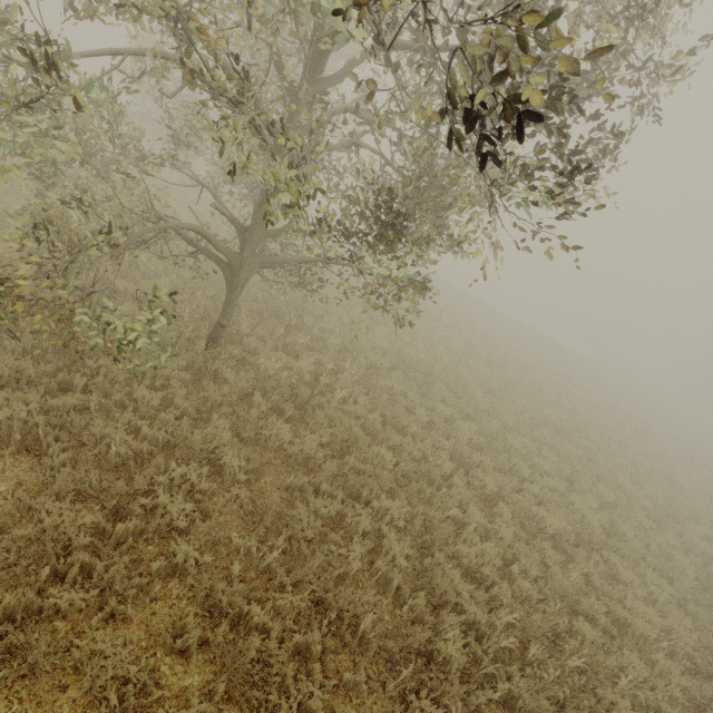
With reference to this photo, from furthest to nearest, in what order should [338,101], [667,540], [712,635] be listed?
1. [667,540]
2. [712,635]
3. [338,101]

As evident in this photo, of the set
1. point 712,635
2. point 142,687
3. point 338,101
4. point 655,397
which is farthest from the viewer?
point 655,397

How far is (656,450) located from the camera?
18.0 meters

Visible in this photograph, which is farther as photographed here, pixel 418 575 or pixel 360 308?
pixel 360 308

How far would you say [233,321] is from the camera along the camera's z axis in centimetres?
908

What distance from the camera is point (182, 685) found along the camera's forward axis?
3.44 meters

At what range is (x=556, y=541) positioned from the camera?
25.9 ft

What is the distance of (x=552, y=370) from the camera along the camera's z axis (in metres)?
23.2

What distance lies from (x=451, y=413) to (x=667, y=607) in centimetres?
604

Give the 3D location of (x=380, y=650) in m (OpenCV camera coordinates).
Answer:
(0.30, 3.74, 4.54)

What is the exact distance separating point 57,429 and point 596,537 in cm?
1062

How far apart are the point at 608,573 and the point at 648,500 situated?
20.0ft

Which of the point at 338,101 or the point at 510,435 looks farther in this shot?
the point at 510,435

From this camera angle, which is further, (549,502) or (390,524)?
(549,502)

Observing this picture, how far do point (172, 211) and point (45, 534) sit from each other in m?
12.2

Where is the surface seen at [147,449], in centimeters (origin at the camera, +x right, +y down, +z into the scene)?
(-301, 134, 513)

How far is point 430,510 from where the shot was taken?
6230mm

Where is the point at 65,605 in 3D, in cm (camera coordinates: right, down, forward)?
(-267, 228, 326)

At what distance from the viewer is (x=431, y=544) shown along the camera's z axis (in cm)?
617

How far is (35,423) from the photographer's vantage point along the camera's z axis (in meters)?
4.79

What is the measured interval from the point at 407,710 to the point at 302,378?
6.06 meters

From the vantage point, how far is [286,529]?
5023mm
